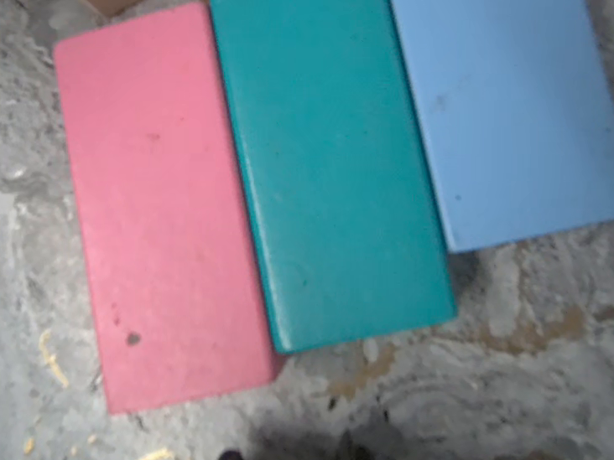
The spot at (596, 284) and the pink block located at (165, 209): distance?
7.3 centimetres
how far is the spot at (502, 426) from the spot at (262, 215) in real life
5.3 centimetres
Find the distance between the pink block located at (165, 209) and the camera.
9.2 centimetres
